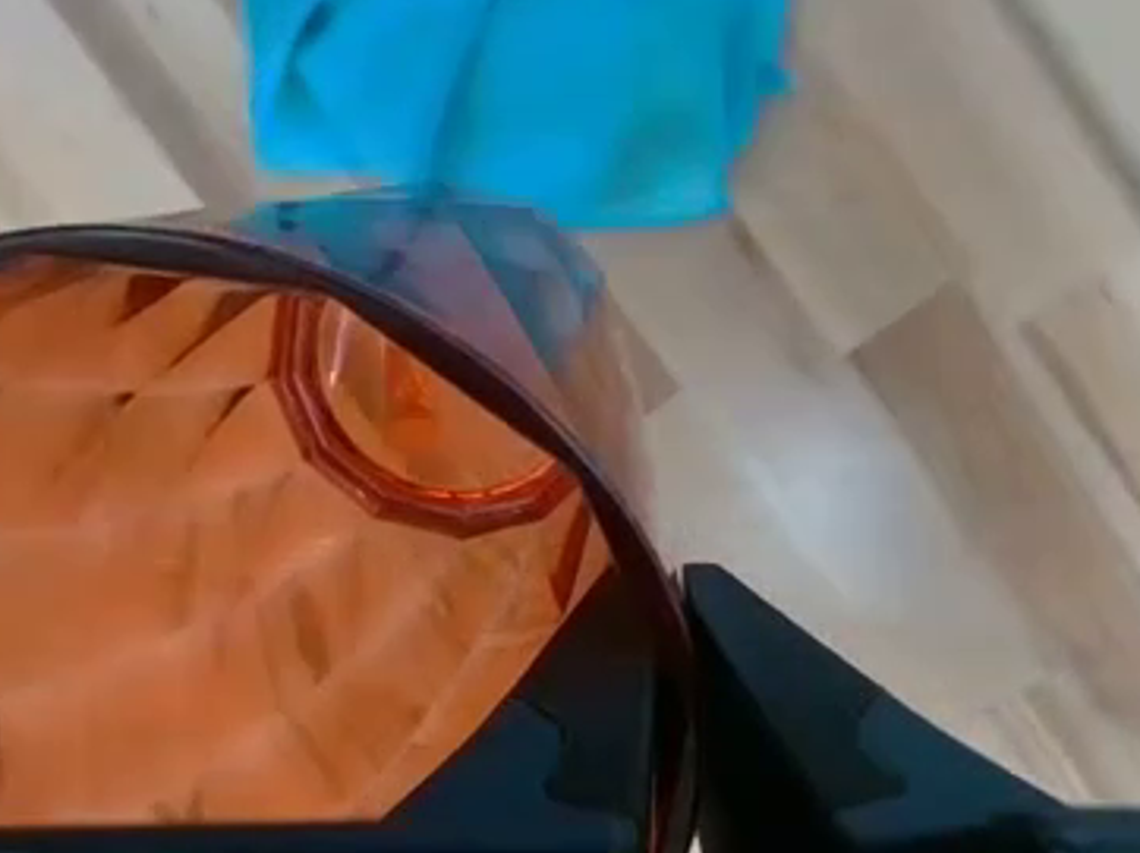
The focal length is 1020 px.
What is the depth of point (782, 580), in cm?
31.8
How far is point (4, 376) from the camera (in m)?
0.119
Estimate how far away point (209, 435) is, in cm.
14.5
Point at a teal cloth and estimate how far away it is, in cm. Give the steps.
Pixel: (518, 20)
Edges: (253, 47), (779, 47)
Size in the image = 779 - 253 = 526 px
Physical size ≈ 14.4 cm
Distance = focal length * physical size / size in the image = 1020 * 14.4 / 526 = 27.9 cm
